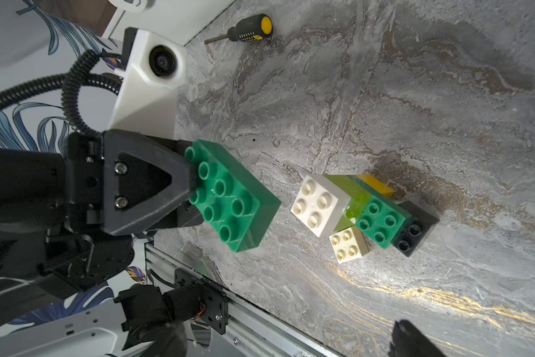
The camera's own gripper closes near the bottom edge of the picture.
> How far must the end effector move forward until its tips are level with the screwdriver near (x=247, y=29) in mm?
343
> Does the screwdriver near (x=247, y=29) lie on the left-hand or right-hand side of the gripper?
left
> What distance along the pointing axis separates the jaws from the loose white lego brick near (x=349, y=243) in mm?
156
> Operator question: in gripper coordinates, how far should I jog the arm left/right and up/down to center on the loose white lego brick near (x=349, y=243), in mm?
right: 60; down: 75
